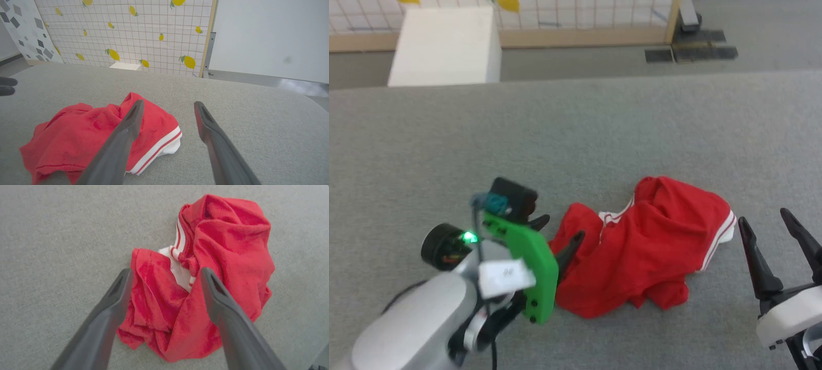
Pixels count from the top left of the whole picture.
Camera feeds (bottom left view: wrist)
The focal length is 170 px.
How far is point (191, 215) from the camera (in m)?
0.228
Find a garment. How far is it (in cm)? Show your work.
Pixel: (227, 243)
Edge pixels: (184, 359), (217, 195)
Size in the image = √((217 - 184)² + (359 - 195)²) = 167 px
Real size ≈ 19.2 cm
Distance from the camera = focal length × real size / size in the image = 170 × 19.2 / 167 = 19.5 cm
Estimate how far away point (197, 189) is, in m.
0.317
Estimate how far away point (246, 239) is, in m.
0.193
